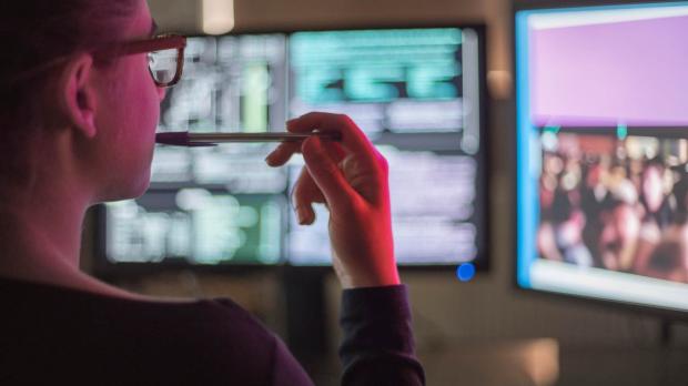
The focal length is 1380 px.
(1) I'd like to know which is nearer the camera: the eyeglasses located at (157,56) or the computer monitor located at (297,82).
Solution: The eyeglasses
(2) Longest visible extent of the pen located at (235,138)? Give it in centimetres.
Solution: ~15 cm
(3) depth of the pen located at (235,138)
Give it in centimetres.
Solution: ~110 cm
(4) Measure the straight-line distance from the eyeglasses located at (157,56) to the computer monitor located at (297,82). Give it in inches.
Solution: ~24 in
